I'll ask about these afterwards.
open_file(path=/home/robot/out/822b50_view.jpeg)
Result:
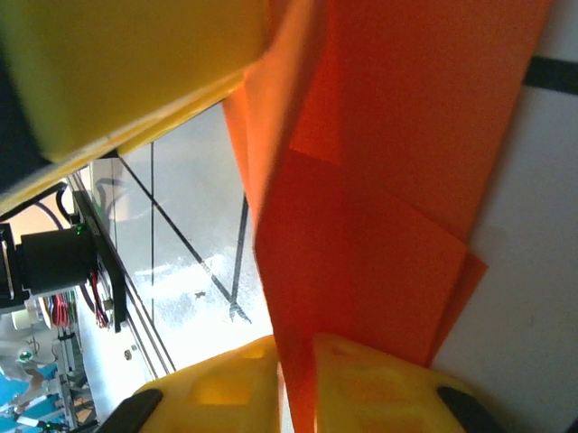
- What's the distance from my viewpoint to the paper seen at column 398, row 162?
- 7.0 cm
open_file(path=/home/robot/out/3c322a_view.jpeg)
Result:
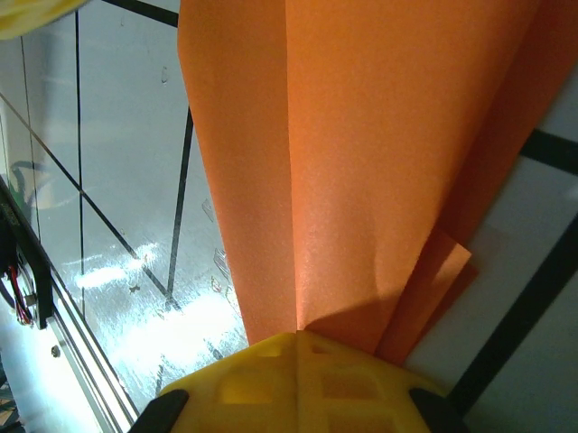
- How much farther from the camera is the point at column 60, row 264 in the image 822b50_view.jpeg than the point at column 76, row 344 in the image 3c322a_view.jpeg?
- 7.1 cm
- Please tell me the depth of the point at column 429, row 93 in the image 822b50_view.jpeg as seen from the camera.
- 6.4 cm
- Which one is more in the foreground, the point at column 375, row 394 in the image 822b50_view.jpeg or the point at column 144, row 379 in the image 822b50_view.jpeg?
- The point at column 375, row 394 in the image 822b50_view.jpeg
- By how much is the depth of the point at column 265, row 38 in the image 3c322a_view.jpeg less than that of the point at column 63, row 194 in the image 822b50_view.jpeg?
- 37.3 cm
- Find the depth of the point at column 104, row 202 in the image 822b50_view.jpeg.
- 33.4 cm
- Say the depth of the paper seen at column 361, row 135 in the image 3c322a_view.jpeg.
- 6.6 cm
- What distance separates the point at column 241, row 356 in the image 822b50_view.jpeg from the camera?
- 7.7 cm
